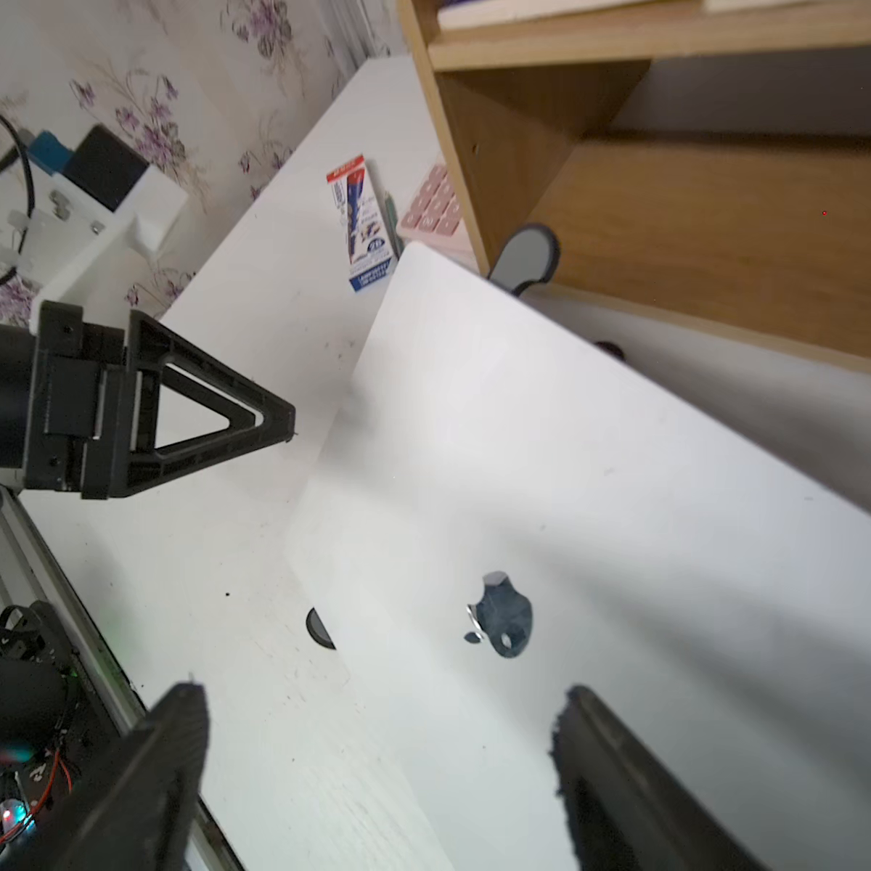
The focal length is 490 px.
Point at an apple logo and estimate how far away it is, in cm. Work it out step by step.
Position in the image: (504, 618)
Edge pixels: (477, 603), (532, 627)
Apparent span = √((532 - 477)² + (627 - 603)²) = 60 px
Real span ≈ 2.5 cm
Distance from the camera = focal length · real span / apparent span = 490 · 2.5 / 60 = 20.4 cm
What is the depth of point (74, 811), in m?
0.063
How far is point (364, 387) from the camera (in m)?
0.293
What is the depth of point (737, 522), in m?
0.154
